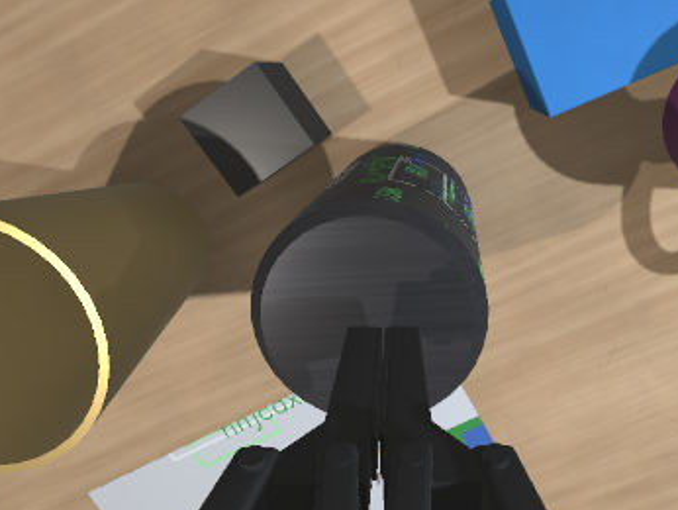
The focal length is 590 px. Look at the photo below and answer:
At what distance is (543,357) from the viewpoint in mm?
285

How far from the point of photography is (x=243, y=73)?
230 mm

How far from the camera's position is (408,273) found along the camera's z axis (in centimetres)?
15.5

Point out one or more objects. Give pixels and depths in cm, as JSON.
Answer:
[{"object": "block", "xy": [622, 8], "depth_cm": 18.5}, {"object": "can", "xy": [375, 273], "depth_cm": 15.7}, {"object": "cube", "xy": [255, 124], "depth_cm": 23.5}, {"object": "cup", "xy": [6, 322], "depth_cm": 25.9}]

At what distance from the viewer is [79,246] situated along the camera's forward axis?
19.7cm

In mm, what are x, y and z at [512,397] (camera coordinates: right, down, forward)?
(88, 71, 294)

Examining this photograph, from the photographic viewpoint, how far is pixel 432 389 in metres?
0.164

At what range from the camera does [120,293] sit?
0.204 m

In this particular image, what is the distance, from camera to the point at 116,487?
35.0 cm

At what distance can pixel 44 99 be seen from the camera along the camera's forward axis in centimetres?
29.0
